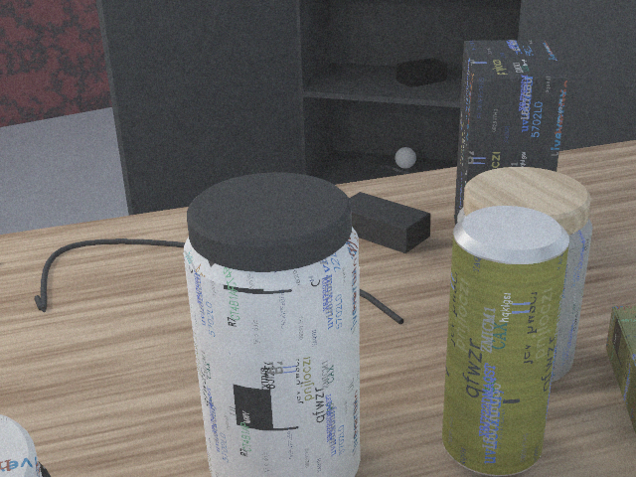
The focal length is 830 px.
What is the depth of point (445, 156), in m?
1.592
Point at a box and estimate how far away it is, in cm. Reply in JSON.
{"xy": [389, 223], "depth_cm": 63.7}
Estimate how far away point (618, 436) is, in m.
0.452
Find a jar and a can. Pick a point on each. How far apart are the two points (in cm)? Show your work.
Jar: pixel (276, 325), depth ≈ 35.2 cm
Can: pixel (502, 337), depth ≈ 38.3 cm
Difference in the image plane ≈ 10.3 cm
Depth difference = 38.3 - 35.2 = 3.1 cm
Straight-line distance = √(difference in the image plane² + depth difference²) = √(10.3² + 3.1²) = 10.8 cm
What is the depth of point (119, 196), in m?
2.363
